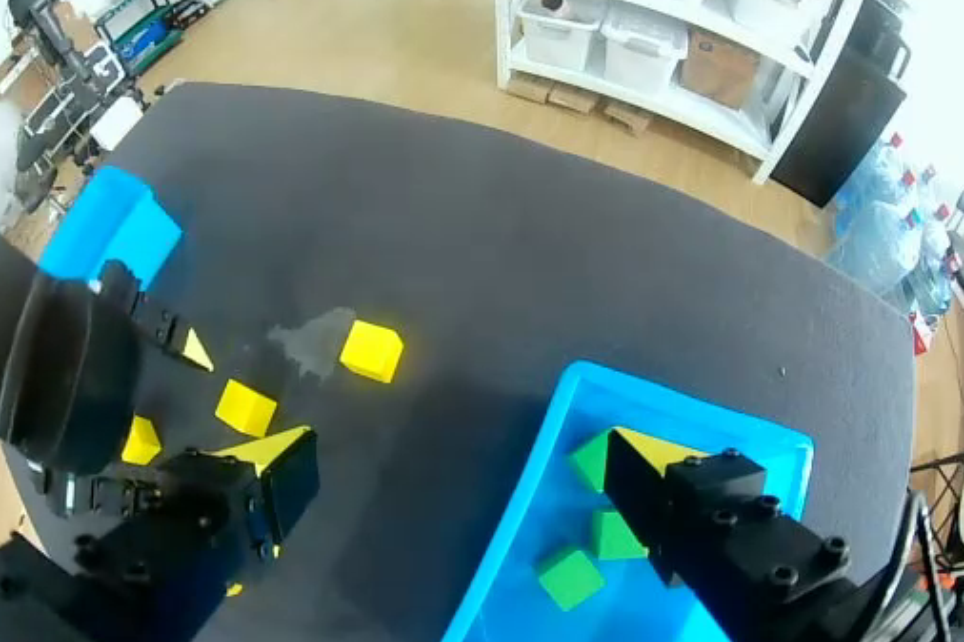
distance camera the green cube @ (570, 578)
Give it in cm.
Roughly 18 cm.
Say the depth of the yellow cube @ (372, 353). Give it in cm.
Roughly 25 cm.
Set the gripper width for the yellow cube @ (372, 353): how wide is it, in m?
Roughly 0.04 m.
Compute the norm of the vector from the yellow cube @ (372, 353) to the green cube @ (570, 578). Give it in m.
Roughly 0.18 m.
